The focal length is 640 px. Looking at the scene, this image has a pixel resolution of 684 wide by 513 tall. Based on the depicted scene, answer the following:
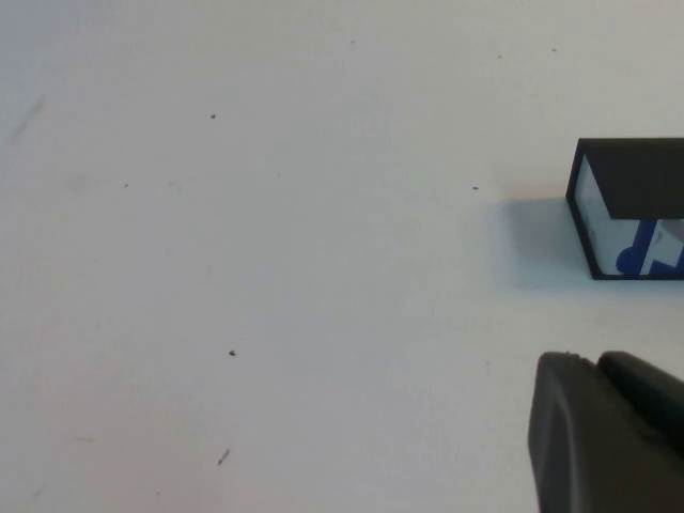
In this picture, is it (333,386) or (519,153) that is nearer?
(333,386)

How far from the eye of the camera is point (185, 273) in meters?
0.36

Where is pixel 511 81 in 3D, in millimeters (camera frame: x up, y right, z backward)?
(139, 132, -493)

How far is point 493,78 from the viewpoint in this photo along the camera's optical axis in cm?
49.8

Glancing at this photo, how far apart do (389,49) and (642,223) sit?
32.1cm

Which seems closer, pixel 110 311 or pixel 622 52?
pixel 110 311

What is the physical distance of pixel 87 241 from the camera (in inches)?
15.47

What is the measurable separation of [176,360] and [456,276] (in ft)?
0.49

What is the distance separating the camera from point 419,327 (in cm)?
31.8

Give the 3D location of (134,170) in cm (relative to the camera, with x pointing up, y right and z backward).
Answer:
(6.5, -14.0, -44.7)

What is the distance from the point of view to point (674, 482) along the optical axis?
7.3 centimetres

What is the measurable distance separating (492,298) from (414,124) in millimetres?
179

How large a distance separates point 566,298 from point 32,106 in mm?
439

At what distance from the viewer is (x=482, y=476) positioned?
0.845 ft

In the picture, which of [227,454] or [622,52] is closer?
[227,454]

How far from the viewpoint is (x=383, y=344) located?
1.025 feet

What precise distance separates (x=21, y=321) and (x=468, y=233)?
24.8cm

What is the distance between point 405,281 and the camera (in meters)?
0.34

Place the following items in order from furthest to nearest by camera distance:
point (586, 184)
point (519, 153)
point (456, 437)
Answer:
point (519, 153)
point (586, 184)
point (456, 437)

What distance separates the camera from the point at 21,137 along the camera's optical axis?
491 mm

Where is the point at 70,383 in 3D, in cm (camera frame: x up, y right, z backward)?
(-5.7, -12.9, -31.3)

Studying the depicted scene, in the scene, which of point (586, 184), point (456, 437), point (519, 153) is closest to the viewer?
point (456, 437)

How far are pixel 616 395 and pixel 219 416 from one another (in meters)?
0.22
